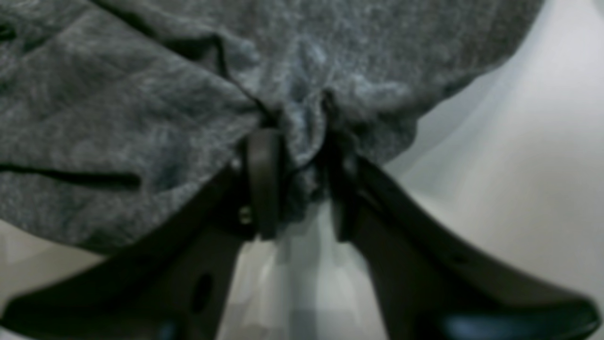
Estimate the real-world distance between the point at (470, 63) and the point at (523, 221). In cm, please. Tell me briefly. About 9.1 centimeters.
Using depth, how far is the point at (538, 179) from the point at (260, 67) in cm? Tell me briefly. 15.7 centimeters
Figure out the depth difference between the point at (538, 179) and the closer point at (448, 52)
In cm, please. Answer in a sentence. The point at (538, 179) is 2.2 centimeters farther back.
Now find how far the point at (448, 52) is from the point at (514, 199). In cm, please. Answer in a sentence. It comes to 8.7 centimeters.
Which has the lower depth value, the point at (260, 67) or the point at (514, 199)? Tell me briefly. Closer: the point at (260, 67)
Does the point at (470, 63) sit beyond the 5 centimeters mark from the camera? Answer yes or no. Yes
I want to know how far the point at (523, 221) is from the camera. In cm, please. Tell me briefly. 14.0 centimeters.
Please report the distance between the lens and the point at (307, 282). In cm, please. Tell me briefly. Roughly 13.3 centimeters from the viewpoint.
